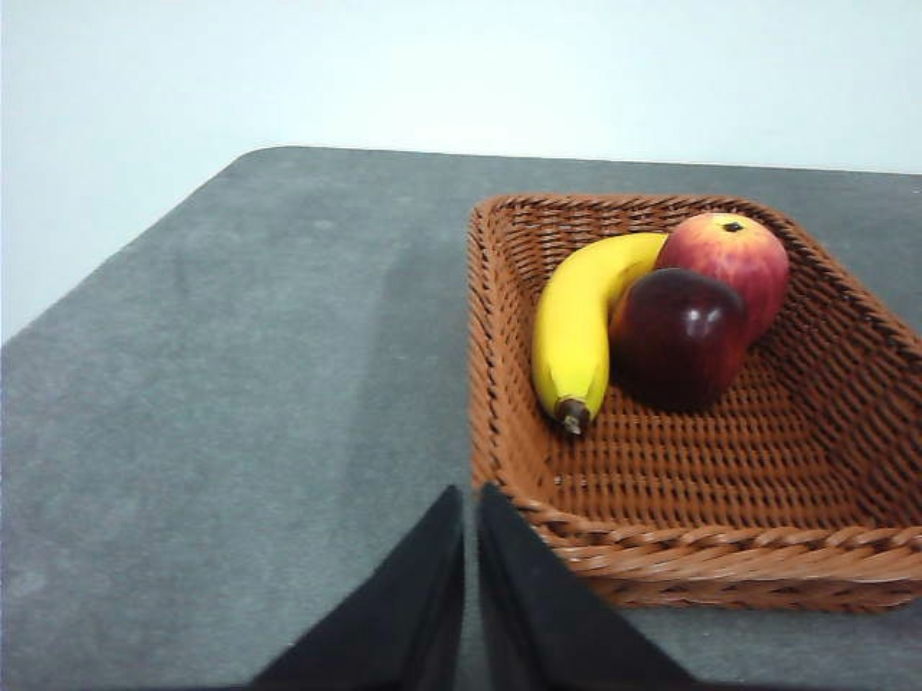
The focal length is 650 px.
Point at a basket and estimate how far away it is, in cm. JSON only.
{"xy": [770, 500], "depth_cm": 27.3}
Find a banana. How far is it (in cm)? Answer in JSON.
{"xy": [591, 279], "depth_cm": 34.7}
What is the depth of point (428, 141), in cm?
71.1
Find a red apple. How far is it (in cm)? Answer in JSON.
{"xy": [728, 248], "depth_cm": 33.2}
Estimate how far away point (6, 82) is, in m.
0.673
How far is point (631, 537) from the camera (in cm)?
18.8
